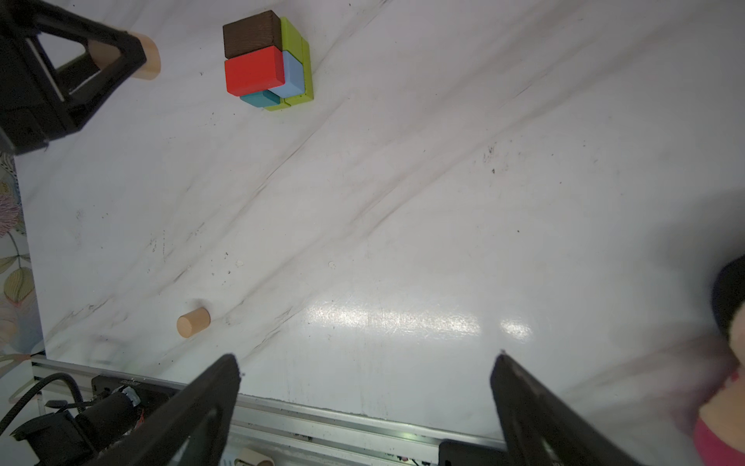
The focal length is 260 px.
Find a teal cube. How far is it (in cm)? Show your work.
Position in the image: (262, 99)
Endpoints: (246, 102), (278, 96)
Span in pixels = √((278 − 246)² + (102 − 96)²) = 33 px
Actual span ≈ 3.6 cm
Depth = focal length × actual span ÷ span in pixels = 260 × 3.6 ÷ 33 = 28.4 cm
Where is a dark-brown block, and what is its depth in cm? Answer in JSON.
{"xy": [254, 33], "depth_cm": 25.4}
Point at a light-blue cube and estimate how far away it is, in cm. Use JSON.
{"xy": [293, 88], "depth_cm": 27.5}
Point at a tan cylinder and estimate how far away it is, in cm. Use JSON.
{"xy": [192, 322], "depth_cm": 35.8}
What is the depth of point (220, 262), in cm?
36.7
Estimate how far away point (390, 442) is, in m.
0.31
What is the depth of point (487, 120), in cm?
25.1
